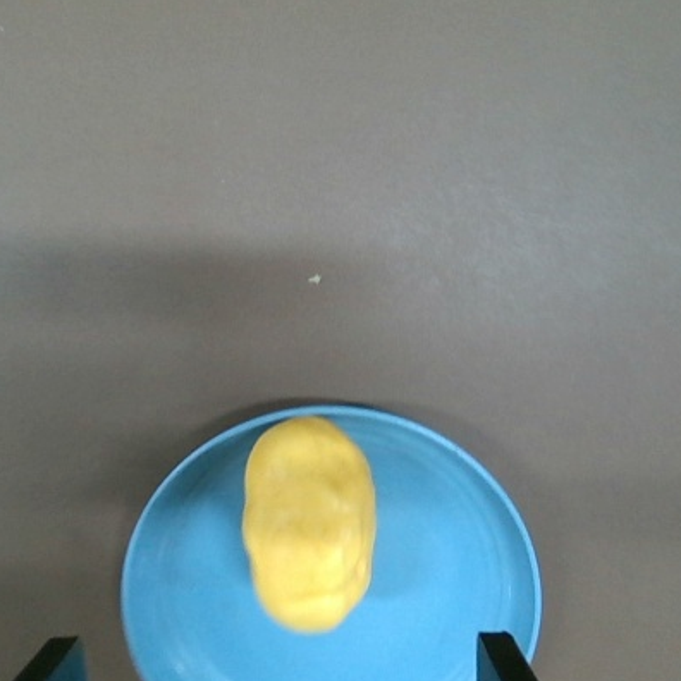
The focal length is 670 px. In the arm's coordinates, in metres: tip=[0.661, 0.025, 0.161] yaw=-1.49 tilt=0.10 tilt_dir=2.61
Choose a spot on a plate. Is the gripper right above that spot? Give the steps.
Plate: pixel (460, 678)
Going straight down, the gripper lands at: (310, 503)
Offset right in the picture ≈ 0.069 m
Offset up in the picture ≈ -0.109 m
Picture right, in the arm's axes = (cos(yaw), sin(yaw)) = (cos(-1.49), sin(-1.49)) = (0.081, -0.997)
Picture up, in the arm's axes = (-sin(yaw), cos(yaw)) = (0.997, 0.081)
Move = offset right · picture right + offset up · picture up = 0.069 · (0.081, -0.997) + (-0.109) · (0.997, 0.081) = (-0.103, -0.078) m
New position = tip + move = (0.661, 0.025) + (-0.103, -0.078) = (0.558, -0.053) m
Length of the move = √((-0.103)² + (-0.078)²) = 0.129 m
Lined up (within 0.02 m)? 0.129 ≥ 0.02, so no
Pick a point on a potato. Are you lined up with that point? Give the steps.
Potato: pixel (310, 525)
Going straight down, the gripper lands at: (310, 503)
Offset right in the picture ≈ -0.001 m
Offset up in the picture ≈ -0.008 m
Picture right, in the arm's axes = (cos(yaw), sin(yaw)) = (cos(-1.49), sin(-1.49)) = (0.081, -0.997)
Picture up, in the arm's axes = (-sin(yaw), cos(yaw)) = (0.997, 0.081)
Move = offset right · picture right + offset up · picture up = -0.001 · (0.081, -0.997) + (-0.008) · (0.997, 0.081) = (-0.008, 0.000) m
New position = tip + move = (0.661, 0.025) + (-0.008, 0.000) = (0.653, 0.025) m
Length of the move = √((-0.008)² + 0.000²) = 0.008 m
Lined up (within 0.02 m)? 0.008 < 0.02, so yes
